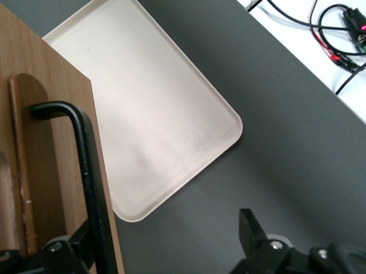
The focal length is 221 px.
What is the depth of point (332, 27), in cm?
41.9
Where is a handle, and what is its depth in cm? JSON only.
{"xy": [91, 171], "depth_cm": 12.4}
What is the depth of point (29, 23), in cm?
44.4
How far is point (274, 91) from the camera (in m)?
0.404
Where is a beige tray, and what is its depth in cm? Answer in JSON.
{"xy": [160, 114], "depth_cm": 40.7}
